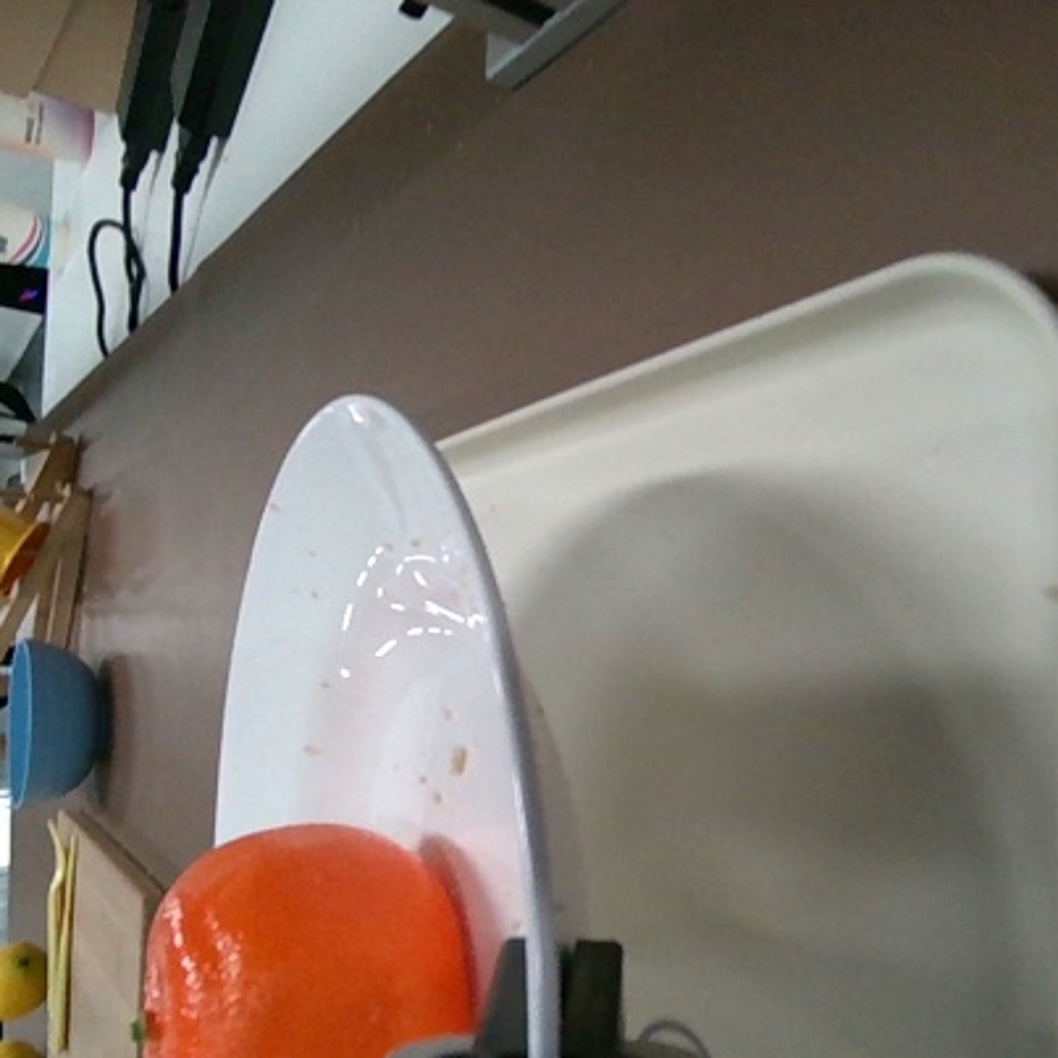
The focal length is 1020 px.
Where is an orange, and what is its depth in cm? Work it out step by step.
Pixel: (308, 951)
Opposite edges: (144, 978), (466, 956)
Span in pixels = √((466 - 144)² + (978 - 956)²) = 323 px
Real span ≈ 6.2 cm
Depth = focal length · real span / span in pixels = 1020 · 6.2 / 323 = 19.6 cm
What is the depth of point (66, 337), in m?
1.040
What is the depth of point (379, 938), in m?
0.190
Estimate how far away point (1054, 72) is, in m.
0.169
